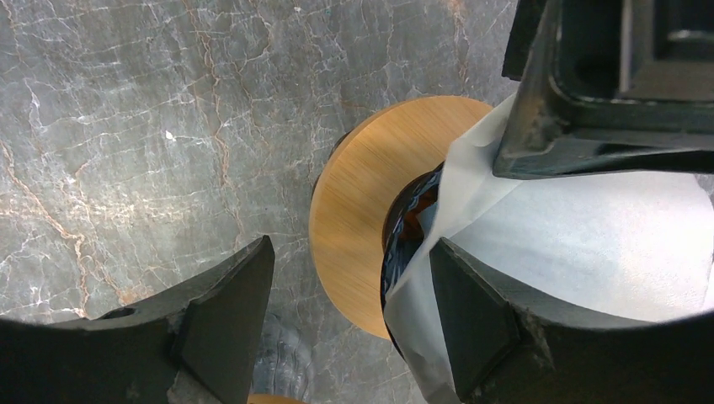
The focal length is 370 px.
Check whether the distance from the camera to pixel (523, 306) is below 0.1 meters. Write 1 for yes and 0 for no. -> 1
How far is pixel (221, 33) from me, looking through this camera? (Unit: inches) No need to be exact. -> 8
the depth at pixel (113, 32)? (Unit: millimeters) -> 192
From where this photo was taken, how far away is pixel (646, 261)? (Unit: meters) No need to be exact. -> 0.13
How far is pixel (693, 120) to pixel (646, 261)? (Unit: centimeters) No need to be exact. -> 11
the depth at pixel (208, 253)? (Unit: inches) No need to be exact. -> 9
